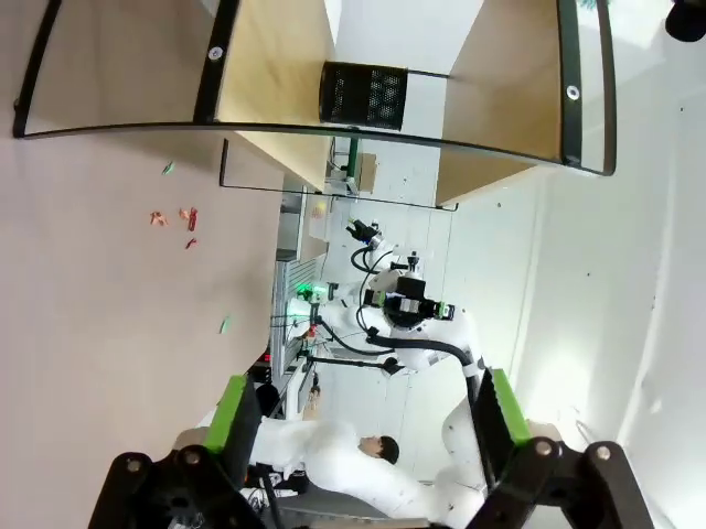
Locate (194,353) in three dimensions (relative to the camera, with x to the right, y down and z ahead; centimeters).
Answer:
(-23.5, 12.3, 55.3)

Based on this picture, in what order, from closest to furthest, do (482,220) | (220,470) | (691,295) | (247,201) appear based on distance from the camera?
(220,470)
(247,201)
(691,295)
(482,220)

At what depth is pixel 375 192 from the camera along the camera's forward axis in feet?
12.304

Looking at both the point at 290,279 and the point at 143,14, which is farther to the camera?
the point at 290,279

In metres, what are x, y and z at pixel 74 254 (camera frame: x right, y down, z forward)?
(-0.232, -0.014, 0.276)

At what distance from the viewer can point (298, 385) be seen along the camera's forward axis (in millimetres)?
2245

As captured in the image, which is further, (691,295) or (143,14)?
(691,295)

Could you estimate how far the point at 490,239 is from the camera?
3.694 meters

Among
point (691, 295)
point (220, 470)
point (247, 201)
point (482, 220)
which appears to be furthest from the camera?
point (482, 220)

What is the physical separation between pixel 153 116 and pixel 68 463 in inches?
13.95

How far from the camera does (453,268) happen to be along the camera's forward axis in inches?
148.40

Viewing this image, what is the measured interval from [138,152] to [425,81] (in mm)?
3463

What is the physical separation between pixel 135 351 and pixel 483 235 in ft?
11.986

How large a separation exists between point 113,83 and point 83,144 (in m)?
0.066

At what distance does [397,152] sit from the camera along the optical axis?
12.054ft

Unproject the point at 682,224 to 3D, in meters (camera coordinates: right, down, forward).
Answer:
(1.723, -0.243, 1.578)

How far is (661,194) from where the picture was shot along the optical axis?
1.770 m

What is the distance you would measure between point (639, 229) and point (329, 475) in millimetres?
2275

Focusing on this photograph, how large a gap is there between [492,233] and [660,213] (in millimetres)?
1942

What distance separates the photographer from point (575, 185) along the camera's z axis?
2876 millimetres

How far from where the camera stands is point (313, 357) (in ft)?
8.448

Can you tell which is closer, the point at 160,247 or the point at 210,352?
the point at 160,247

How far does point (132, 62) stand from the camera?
30.4cm
